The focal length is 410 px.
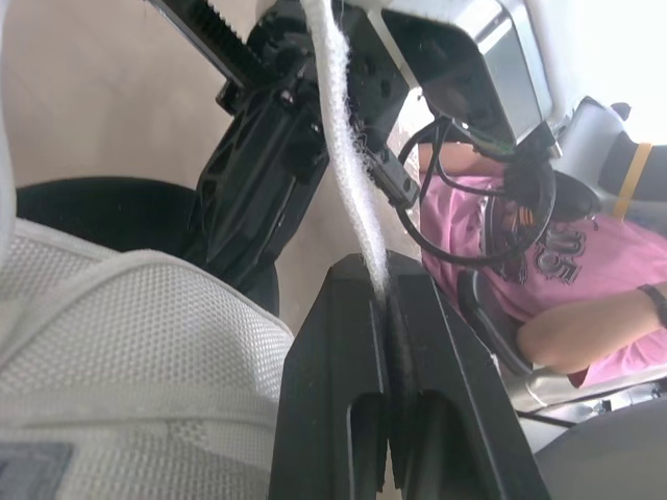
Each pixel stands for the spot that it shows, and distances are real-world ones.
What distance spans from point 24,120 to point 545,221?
0.650ft

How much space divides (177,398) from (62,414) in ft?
0.059

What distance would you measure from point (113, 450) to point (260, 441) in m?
0.025

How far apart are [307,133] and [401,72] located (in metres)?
0.036

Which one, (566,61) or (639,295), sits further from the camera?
(639,295)

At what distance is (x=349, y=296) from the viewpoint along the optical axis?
0.072 m

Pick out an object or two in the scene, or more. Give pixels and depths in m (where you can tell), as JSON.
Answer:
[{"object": "pink shirt", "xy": [521, 271], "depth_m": 0.804}, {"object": "white fuzzy strap", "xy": [348, 198]}]

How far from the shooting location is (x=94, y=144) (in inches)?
6.19

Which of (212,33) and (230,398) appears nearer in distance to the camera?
(230,398)

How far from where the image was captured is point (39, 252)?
79mm

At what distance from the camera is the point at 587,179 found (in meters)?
0.249

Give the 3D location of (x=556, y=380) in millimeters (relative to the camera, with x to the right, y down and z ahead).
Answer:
(455, 270, 832)

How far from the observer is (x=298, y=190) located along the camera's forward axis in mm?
129

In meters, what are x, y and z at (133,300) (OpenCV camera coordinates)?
(-0.041, 0.010, 0.082)

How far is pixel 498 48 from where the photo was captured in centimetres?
8.4

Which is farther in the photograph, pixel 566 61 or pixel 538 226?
pixel 538 226

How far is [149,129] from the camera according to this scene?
181 millimetres

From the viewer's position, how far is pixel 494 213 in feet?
2.736
